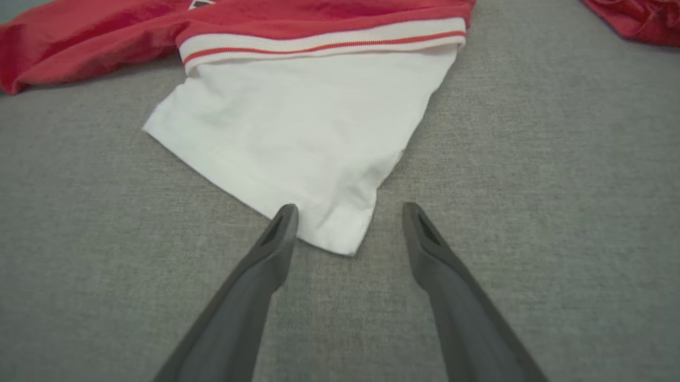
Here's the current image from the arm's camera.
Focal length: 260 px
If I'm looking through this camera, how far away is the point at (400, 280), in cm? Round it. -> ~10 cm
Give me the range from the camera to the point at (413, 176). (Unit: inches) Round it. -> ~5 in
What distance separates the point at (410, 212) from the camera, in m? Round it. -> ~0.10 m
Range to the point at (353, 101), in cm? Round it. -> ~13 cm
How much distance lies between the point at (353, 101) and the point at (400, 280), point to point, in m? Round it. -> ~0.09 m
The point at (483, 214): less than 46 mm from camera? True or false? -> False
